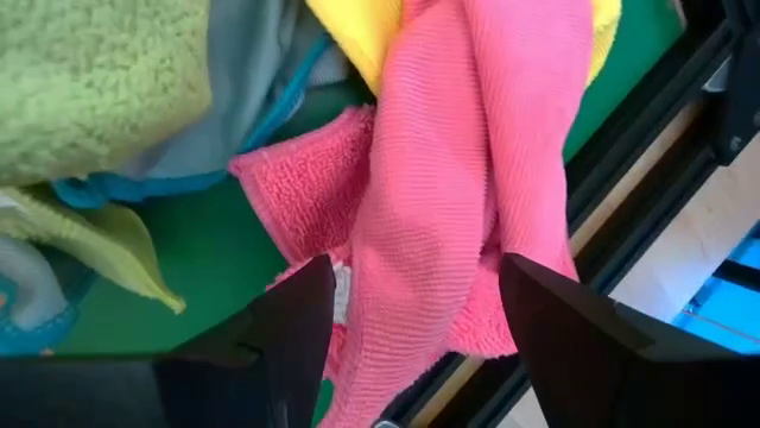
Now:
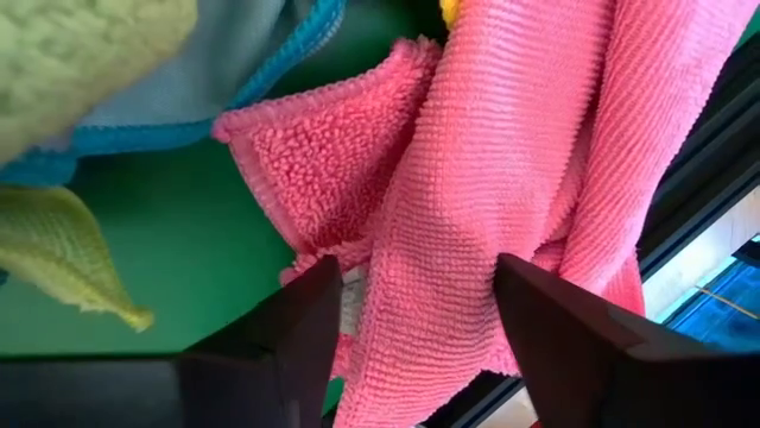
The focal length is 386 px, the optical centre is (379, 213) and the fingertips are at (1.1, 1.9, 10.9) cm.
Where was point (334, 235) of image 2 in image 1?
[317, 249]
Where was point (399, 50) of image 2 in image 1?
[346, 111]
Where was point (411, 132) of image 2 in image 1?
[366, 165]
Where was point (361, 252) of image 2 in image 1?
[343, 253]
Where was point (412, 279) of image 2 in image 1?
[386, 270]
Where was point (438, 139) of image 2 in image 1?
[387, 159]
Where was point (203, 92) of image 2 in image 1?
[220, 151]
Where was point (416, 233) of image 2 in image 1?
[385, 233]
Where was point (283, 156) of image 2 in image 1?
[274, 183]
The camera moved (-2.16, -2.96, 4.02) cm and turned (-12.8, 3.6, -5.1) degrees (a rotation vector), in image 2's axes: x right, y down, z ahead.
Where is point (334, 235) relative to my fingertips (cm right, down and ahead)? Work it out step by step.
Same point in image 1: (317, 249)
Lens distortion: small
With the camera's turn undone = (317, 249) rotated by (12.8, -3.6, 5.1) degrees = (292, 155)
Disparity in y = 155 - 235 = -80 px
Pixels from centre = 155 - 213 = -58 px
Depth = (focal length * move down - pixels from centre * move ahead) / disparity = (386 * (-2.96) - (-58) * 4.02) / (-80) = (-1142.56 - (-233.16)) / (-80) = -909.4 / (-80) = 11.4 cm
Right of the camera = (x - centre x) * depth / focal length = (334 - 379) * 11.4 / 386 = -1.3 cm
Down from the camera = (y - centre y) * depth / focal length = (235 - 213) * 11.4 / 386 = 0.6 cm
From the fingertips = (right, down, depth) - fingertips = (-1.3, 0.6, 11.4) - (1.1, 1.9, 10.9) = (-2.4, -1.3, 0.5) cm
Between the fingers? maybe
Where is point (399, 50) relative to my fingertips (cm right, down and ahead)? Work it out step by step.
Same point in image 1: (346, 111)
Lens distortion: small
With the camera's turn undone = (346, 111) rotated by (12.8, -3.6, 5.1) degrees = (331, 6)
Disparity in x = 331 - 399 = -68 px
Pixels from centre = 331 - 379 = -48 px
Depth = (focal length * move right - pixels from centre * move ahead) / disparity = (386 * (-2.16) - (-48) * 4.02) / (-68) = (-833.76 - (-192.96)) / (-68) = -640.8 / (-68) = 9.4 cm
Right of the camera = (x - centre x) * depth / focal length = (399 - 379) * 9.4 / 386 = 0.5 cm
Down from the camera = (y - centre y) * depth / focal length = (50 - 213) * 9.4 / 386 = -4.0 cm
From the fingertips = (right, down, depth) - fingertips = (0.5, -4.0, 9.4) - (1.1, 1.9, 10.9) = (-0.6, -5.9, -1.5) cm
Between the fingers? no
